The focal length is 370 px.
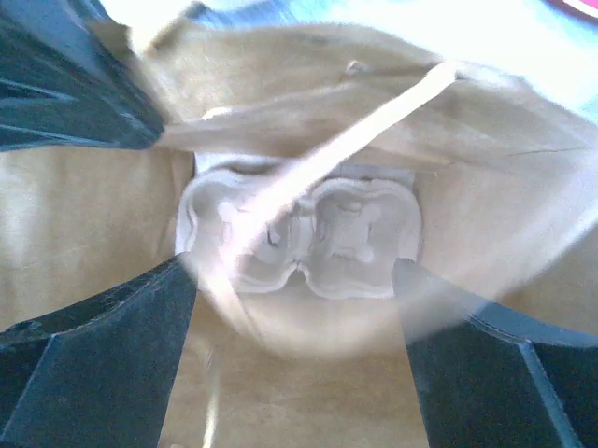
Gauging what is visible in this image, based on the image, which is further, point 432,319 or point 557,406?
point 432,319

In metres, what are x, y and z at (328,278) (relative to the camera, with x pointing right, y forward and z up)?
(0.023, 0.295, -0.044)

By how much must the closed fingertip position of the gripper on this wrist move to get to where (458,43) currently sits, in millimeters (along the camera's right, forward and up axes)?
(154, 199, 191)

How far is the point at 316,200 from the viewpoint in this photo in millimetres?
286

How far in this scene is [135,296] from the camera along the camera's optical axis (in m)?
0.10

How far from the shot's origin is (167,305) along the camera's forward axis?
0.393 ft

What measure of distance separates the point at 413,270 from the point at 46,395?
0.11 meters

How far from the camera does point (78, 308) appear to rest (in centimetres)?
9.0

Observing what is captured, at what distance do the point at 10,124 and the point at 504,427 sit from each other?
13.4 cm

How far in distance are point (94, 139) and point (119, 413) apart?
7.7 centimetres

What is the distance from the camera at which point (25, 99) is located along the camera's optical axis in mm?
83

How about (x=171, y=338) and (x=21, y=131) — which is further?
(x=171, y=338)

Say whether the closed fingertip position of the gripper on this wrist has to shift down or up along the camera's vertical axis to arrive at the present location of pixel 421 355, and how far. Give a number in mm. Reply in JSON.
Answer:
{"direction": "down", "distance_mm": 24}

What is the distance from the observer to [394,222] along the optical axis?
28.6 cm

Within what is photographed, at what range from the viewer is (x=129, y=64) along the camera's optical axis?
0.297 feet

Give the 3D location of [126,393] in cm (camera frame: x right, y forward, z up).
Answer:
(-4.4, 9.2, -4.3)

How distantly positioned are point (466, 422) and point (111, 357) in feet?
0.28

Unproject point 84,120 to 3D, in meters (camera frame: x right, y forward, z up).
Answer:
(-0.058, 0.098, 0.028)

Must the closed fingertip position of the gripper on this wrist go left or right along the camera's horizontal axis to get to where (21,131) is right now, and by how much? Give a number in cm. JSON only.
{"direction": "left", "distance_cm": 7.0}

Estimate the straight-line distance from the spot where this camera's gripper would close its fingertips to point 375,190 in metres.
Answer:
0.15

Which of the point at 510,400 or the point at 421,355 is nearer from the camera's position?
the point at 510,400

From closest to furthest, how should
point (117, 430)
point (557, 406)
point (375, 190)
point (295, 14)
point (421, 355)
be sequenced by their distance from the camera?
point (557, 406) → point (117, 430) → point (421, 355) → point (375, 190) → point (295, 14)

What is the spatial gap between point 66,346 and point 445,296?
0.297ft

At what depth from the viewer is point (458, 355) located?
9.1cm

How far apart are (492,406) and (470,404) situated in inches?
0.41

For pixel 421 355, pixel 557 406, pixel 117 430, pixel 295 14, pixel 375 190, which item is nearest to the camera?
pixel 557 406

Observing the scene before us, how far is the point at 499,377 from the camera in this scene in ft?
0.24
